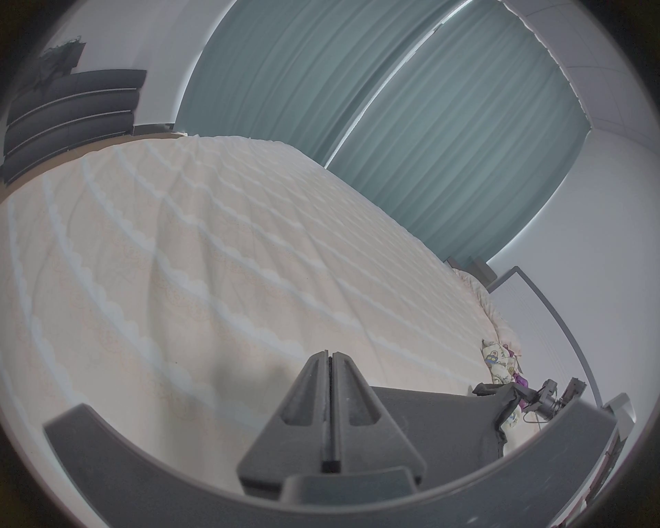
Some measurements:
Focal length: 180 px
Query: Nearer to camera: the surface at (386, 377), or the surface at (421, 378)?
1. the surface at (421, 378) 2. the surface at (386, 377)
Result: 2
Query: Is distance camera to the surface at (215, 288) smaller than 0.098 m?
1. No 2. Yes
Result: 1
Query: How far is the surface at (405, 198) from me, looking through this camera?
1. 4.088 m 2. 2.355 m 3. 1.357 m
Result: 3
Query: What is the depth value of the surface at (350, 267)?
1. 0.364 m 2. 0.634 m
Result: 1
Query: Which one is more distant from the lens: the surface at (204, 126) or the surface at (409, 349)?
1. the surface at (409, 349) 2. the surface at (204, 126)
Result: 2
